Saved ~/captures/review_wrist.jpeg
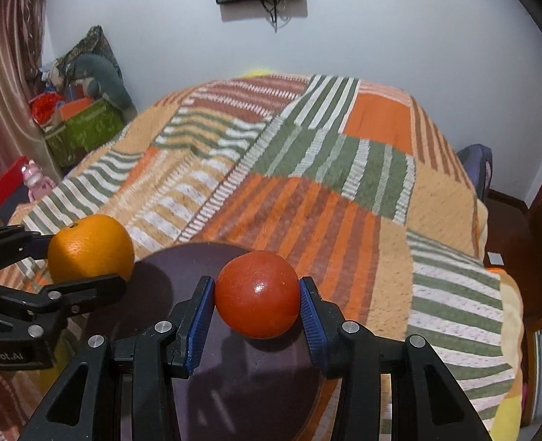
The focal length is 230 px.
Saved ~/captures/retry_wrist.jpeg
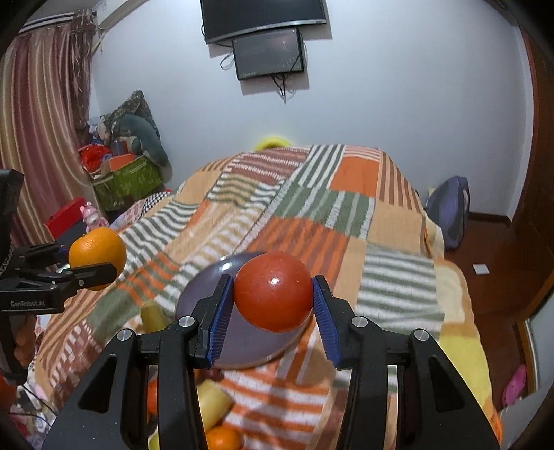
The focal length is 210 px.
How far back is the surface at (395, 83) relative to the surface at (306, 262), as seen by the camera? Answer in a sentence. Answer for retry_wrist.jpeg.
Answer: The difference in camera distance, the surface at (395, 83) minus the surface at (306, 262), is 20.7 inches.
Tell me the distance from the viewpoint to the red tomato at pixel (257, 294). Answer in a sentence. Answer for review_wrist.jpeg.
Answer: The range from the camera to the red tomato at pixel (257, 294) is 3.9 inches.
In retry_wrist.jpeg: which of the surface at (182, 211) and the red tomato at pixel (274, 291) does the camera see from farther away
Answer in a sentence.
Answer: Of the surface at (182, 211) and the red tomato at pixel (274, 291), the more distant from the viewpoint is the surface at (182, 211).
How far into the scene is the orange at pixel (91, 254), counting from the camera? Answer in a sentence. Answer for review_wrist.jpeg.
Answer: Along the camera's viewing axis, the orange at pixel (91, 254) is 4.0 inches out.
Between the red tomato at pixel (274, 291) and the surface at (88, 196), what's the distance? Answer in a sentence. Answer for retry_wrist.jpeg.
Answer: The 3D distance between the red tomato at pixel (274, 291) and the surface at (88, 196) comes to 73.5 inches.
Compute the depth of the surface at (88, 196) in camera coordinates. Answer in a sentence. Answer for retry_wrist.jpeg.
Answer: In camera coordinates, the surface at (88, 196) has a depth of 48.3 inches.
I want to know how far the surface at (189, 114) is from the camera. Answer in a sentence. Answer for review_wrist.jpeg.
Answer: The camera is separated from the surface at (189, 114) by 14.0 inches.
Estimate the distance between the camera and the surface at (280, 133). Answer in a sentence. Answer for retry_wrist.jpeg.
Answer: The z-distance from the camera to the surface at (280, 133) is 48.9 inches.
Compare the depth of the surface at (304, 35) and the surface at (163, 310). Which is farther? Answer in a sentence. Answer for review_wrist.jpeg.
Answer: Between the surface at (304, 35) and the surface at (163, 310), the object deeper in the scene is the surface at (304, 35).
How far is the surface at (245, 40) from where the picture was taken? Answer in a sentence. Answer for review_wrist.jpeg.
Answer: The range from the camera to the surface at (245, 40) is 34.5 inches.
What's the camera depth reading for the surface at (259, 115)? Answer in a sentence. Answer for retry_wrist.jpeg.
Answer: The depth of the surface at (259, 115) is 47.3 inches.
